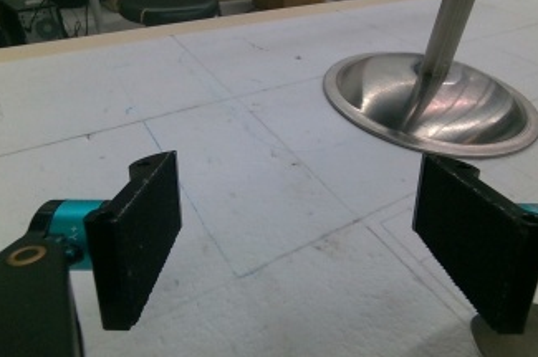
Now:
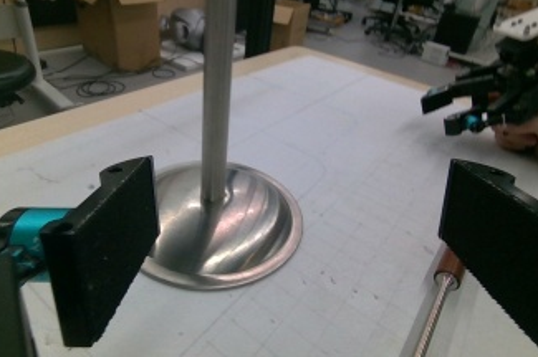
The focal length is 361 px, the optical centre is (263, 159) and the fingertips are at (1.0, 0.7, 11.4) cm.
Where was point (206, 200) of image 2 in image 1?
[426, 74]
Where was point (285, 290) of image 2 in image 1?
[524, 173]
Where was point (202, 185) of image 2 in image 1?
[425, 56]
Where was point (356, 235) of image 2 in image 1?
out of view
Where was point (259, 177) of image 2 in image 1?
[479, 73]
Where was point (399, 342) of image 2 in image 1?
out of view
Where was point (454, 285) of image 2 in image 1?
out of view
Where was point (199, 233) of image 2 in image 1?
[414, 103]
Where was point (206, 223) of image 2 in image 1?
[421, 95]
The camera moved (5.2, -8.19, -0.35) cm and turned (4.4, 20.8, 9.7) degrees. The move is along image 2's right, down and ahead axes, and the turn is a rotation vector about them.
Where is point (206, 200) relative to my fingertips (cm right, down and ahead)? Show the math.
Same point in image 1: (426, 74)
Lens distortion: small
Corrected for the turn = (426, 74) rotated by (-4.4, -20.8, -9.7) degrees = (272, 95)
Disparity in y = 95 - 200 = -105 px
Pixels from centre = 95 - 159 = -64 px
Depth = (focal length * move down - pixels from centre * move ahead) / disparity = (361 * (-8.19) - (-64) * (-0.35)) / (-105) = (-2956.59 - 22.4) / (-105) = -2978.99 / (-105) = 28.4 cm
Right of the camera = (x - centre x) * depth / focal length = (206 - 263) * 28.4 / 361 = -4.5 cm
Down from the camera = (y - centre y) * depth / focal length = (200 - 159) * 28.4 / 361 = 3.2 cm
From the fingertips = (right, down, depth) - fingertips = (-4.5, 3.2, 28.4) - (1.0, 0.7, 11.4) = (-5.5, 2.5, 17.0) cm
Would the fingertips close on that exact spot? no
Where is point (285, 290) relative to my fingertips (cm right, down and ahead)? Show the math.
Same point in image 1: (524, 173)
Lens distortion: small
Corrected for the turn = (524, 173) rotated by (-4.4, -20.8, -9.7) degrees = (362, 169)
Disparity in y = 169 - 290 = -121 px
Pixels from centre = 169 - 159 = 10 px
Depth = (focal length * move down - pixels from centre * move ahead) / disparity = (361 * (-8.19) - 10 * (-0.35)) / (-121) = (-2956.59 - (-3.5)) / (-121) = -2953.09 / (-121) = 24.4 cm
Right of the camera = (x - centre x) * depth / focal length = (285 - 263) * 24.4 / 361 = 1.5 cm
Down from the camera = (y - centre y) * depth / focal length = (290 - 159) * 24.4 / 361 = 8.9 cm
From the fingertips = (right, down, depth) - fingertips = (1.5, 8.9, 24.4) - (1.0, 0.7, 11.4) = (0.5, 8.2, 13.0) cm
Would the fingertips close on that exact spot? no
